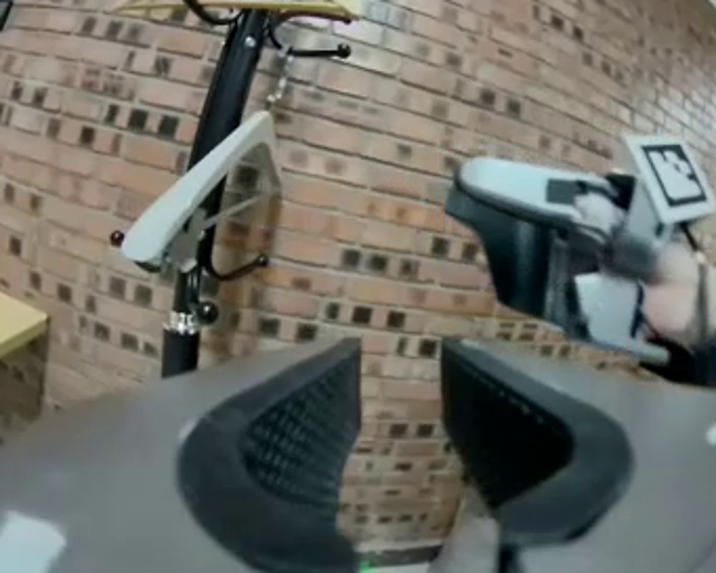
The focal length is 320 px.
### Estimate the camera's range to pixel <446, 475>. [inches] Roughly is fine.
roughly 35 in

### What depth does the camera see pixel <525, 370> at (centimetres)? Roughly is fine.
roughly 9 cm

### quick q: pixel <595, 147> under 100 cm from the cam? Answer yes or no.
yes

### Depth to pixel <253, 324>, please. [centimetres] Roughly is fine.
roughly 69 cm

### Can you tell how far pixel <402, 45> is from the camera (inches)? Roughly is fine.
roughly 21 in

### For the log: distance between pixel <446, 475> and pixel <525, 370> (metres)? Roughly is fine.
roughly 0.98 m

